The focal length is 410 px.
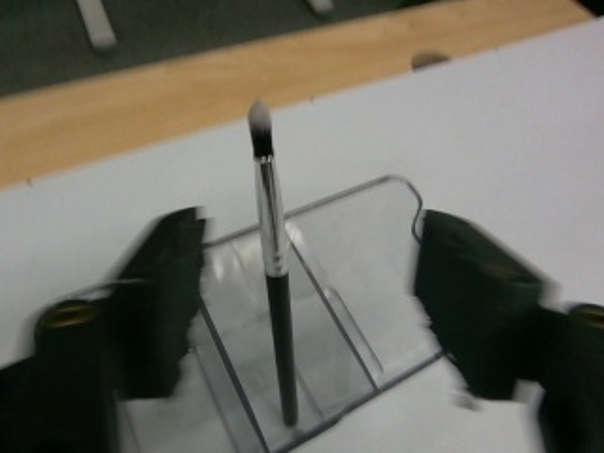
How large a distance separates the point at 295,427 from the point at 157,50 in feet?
4.28

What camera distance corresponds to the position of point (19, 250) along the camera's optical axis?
0.21 metres

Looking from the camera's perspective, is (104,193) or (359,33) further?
(359,33)

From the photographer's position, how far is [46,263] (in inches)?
8.29

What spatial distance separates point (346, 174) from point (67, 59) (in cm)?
123.1

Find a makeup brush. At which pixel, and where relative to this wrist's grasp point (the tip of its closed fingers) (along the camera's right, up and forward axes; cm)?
(276,255), offset (-0.8, -0.1, 0.1)

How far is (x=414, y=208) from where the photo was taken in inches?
10.88

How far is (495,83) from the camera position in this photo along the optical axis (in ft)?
1.19

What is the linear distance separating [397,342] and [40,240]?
0.20m

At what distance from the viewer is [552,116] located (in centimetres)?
35.2

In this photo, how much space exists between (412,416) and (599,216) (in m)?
0.21

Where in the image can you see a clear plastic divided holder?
(348, 284)

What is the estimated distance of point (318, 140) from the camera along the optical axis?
0.956 feet

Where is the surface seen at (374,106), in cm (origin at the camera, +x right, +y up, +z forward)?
(5.5, 9.2, 32.0)

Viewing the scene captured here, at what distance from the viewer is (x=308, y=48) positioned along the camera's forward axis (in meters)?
0.38

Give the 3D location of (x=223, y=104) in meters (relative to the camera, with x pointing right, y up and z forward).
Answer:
(-0.063, 0.097, 0.323)

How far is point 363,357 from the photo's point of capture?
217 mm

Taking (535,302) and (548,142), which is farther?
(548,142)

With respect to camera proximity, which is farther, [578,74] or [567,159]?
[578,74]
